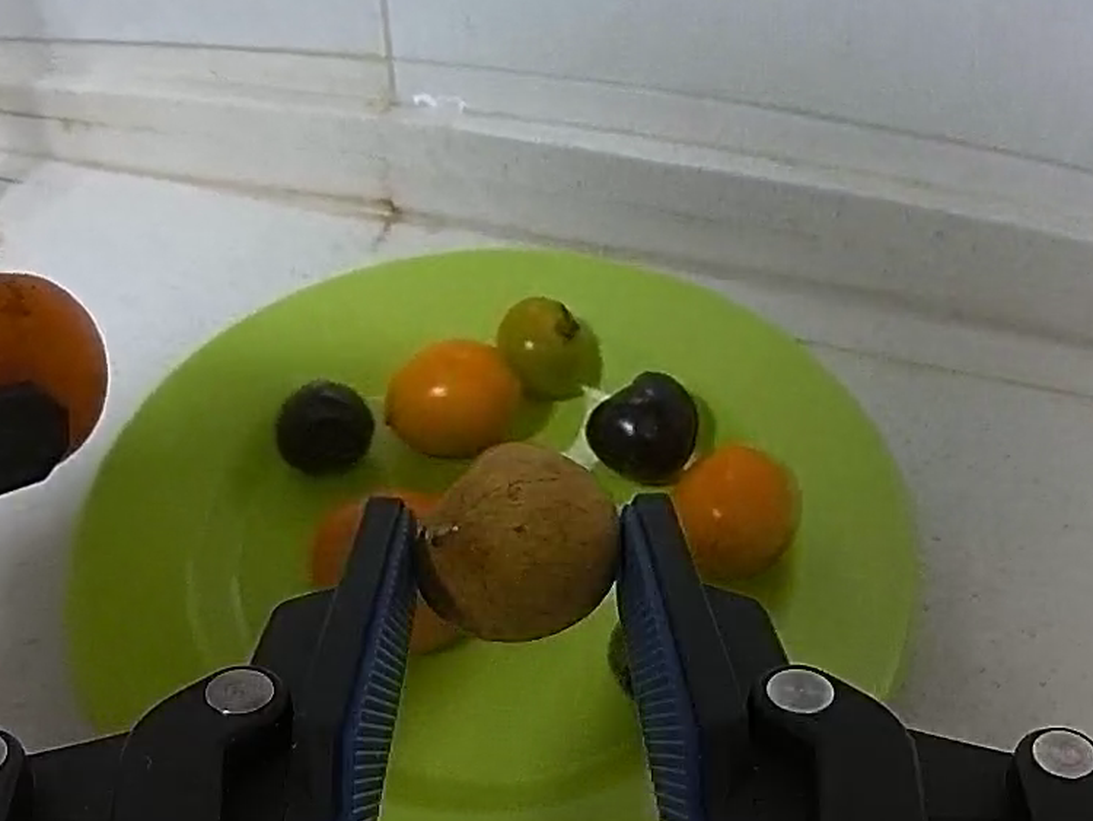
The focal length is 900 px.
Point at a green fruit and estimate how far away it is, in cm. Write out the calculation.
Location: (547, 346)
Edge pixels: (520, 300), (578, 392)
Apparent size = √((578 - 520)² + (392 - 300)²) = 109 px
Physical size ≈ 3.2 cm
Depth = focal length · physical size / apparent size = 900 · 3.2 / 109 = 26.4 cm
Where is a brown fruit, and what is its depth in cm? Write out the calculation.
Location: (515, 556)
Edge pixels: (459, 623), (586, 471)
Apparent size = √((586 - 459)² + (623 - 471)²) = 198 px
Physical size ≈ 2.5 cm
Depth = focal length · physical size / apparent size = 900 · 2.5 / 198 = 11.4 cm
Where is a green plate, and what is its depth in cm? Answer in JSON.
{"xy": [515, 807], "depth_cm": 16.8}
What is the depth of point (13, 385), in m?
0.139
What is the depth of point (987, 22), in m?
0.252
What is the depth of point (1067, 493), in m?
0.234
